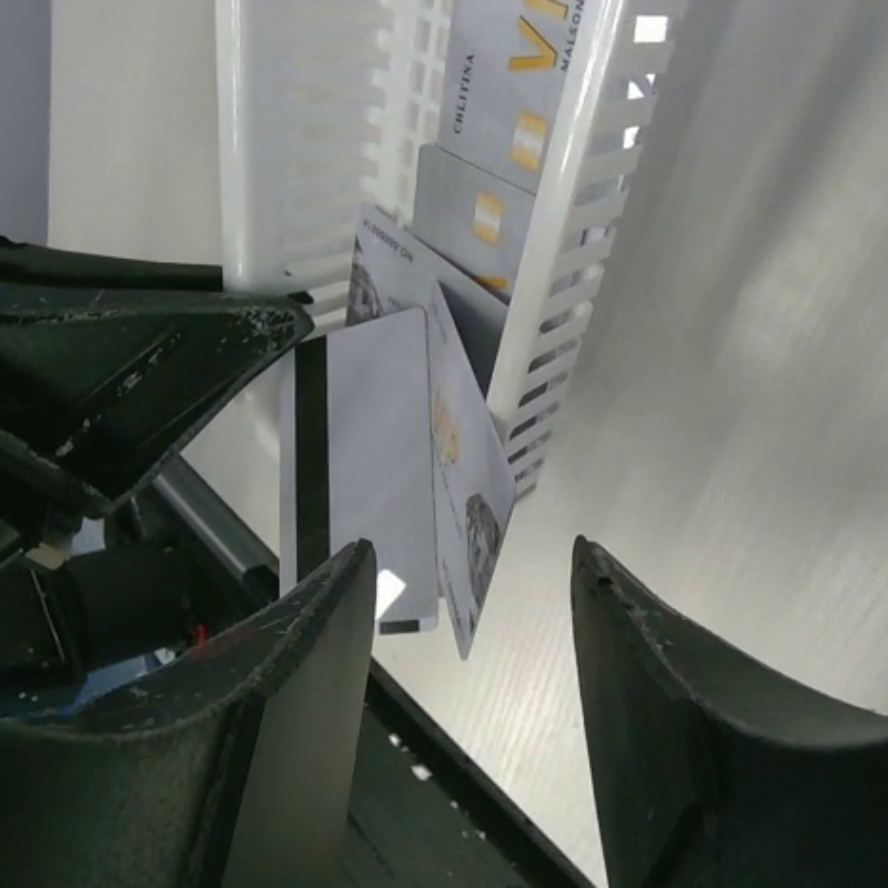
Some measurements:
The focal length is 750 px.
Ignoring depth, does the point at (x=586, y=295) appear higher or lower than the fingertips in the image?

Higher.

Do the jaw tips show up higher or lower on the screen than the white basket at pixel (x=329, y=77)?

Lower.

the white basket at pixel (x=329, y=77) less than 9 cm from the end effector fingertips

No.

